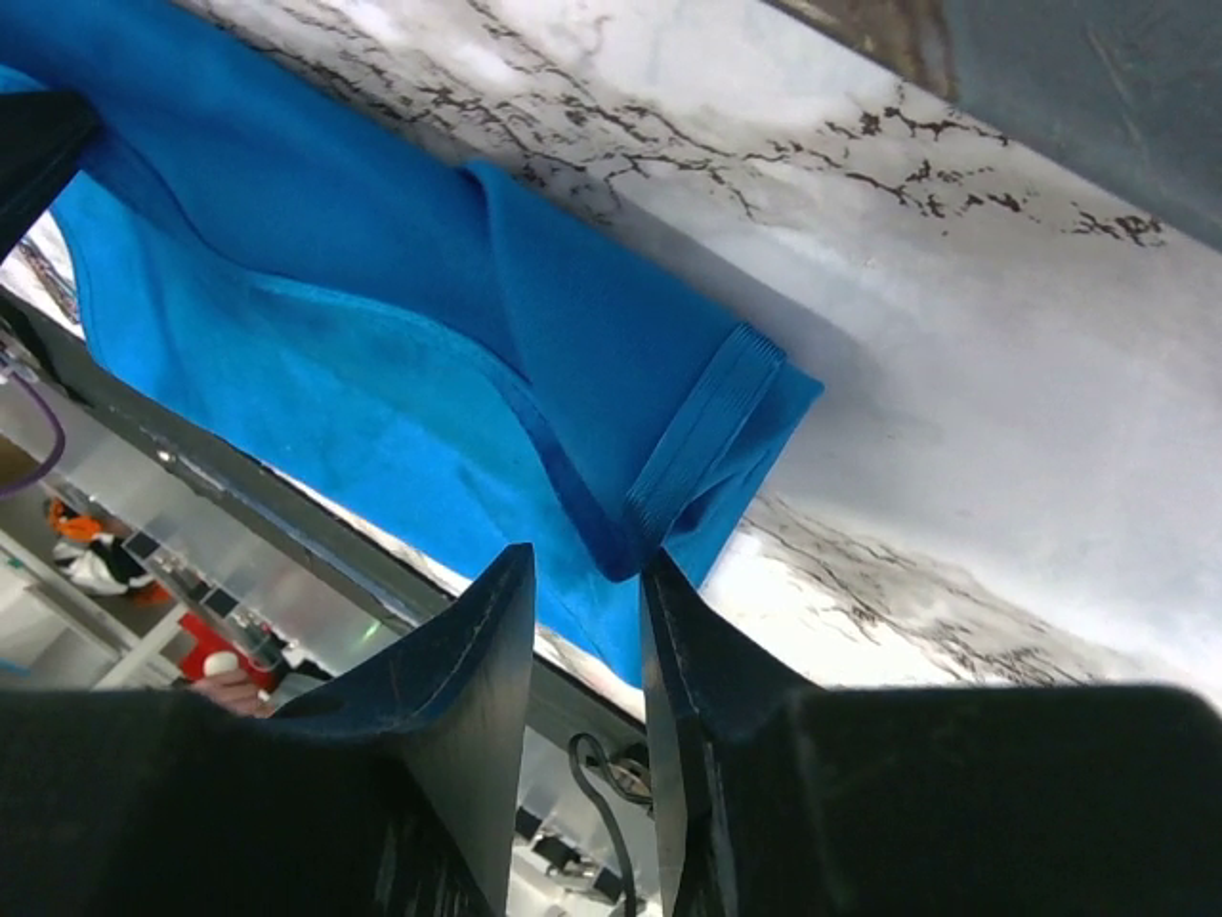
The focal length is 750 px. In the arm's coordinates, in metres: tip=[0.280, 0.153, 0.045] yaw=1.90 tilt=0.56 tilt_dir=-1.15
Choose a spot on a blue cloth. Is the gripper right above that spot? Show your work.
Blue cloth: at (354, 386)
Going straight down, the gripper lands at: (666, 449)
Gap right in the picture ~ -0.100 m
Gap up in the picture ~ -0.031 m (as if seen from straight overhead; perspective puts the point's pixel above the landing spot)
Picture right, in the arm's axes = (cos(yaw), sin(yaw)) = (cos(1.90), sin(1.90)) = (-0.323, 0.946)
Picture up, in the arm's axes = (-sin(yaw), cos(yaw)) = (-0.946, -0.323)
Move = gap right * picture right + gap up * picture up = -0.100 * (-0.323, 0.946) + (-0.031) * (-0.946, -0.323) = (0.062, -0.085) m
New position = tip + move = (0.280, 0.153) + (0.062, -0.085) = (0.342, 0.068) m
Length of the move = sqrt(0.062**2 + (-0.085)**2) = 0.105 m
Lined up (within 0.02 m)? 0.105 >= 0.02, so no
